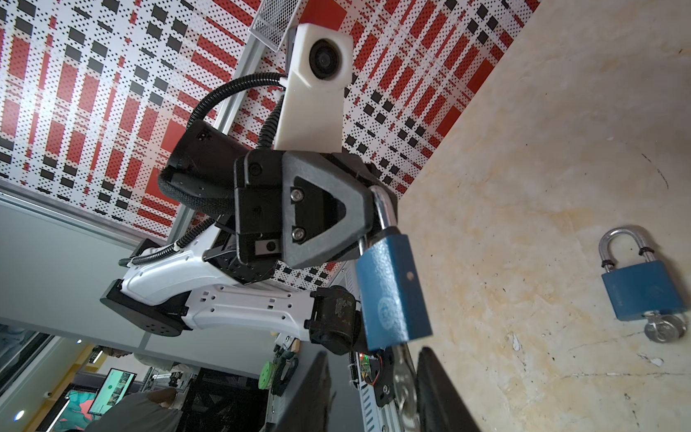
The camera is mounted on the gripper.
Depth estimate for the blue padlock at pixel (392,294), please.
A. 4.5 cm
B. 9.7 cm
B. 9.7 cm
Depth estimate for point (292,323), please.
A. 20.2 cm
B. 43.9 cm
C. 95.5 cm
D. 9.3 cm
B. 43.9 cm
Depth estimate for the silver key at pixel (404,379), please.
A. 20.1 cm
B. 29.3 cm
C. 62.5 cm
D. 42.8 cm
D. 42.8 cm
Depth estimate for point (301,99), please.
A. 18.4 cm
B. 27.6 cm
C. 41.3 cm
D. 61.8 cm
A. 18.4 cm
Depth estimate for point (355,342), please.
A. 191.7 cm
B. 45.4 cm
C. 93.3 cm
B. 45.4 cm
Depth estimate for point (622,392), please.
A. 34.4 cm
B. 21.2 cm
B. 21.2 cm
